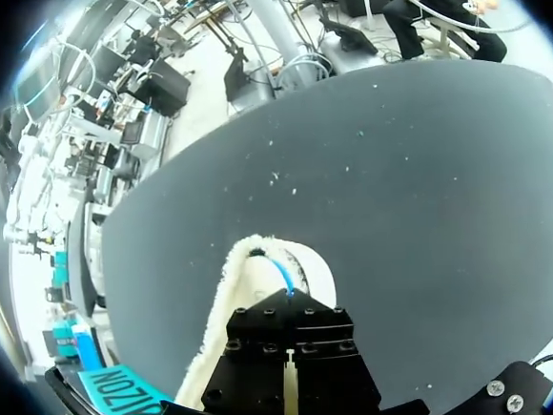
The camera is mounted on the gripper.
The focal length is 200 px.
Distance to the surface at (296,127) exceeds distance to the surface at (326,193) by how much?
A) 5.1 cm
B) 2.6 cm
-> B
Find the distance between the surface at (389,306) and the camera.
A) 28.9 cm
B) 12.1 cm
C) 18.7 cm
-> B
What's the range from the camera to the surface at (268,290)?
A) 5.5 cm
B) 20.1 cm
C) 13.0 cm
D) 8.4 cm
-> C
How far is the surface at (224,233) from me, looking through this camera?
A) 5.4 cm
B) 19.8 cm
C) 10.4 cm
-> B
